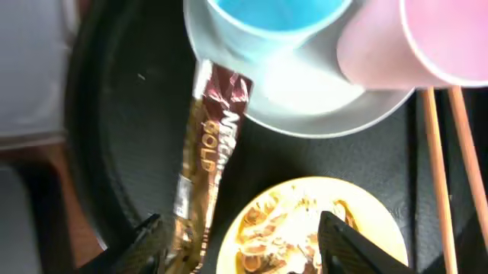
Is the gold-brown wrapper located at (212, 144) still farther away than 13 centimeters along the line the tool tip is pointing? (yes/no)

No.

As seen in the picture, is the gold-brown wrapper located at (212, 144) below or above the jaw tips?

Above.

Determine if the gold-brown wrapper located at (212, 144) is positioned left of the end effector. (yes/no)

Yes.

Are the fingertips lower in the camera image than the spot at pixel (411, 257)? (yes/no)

No.

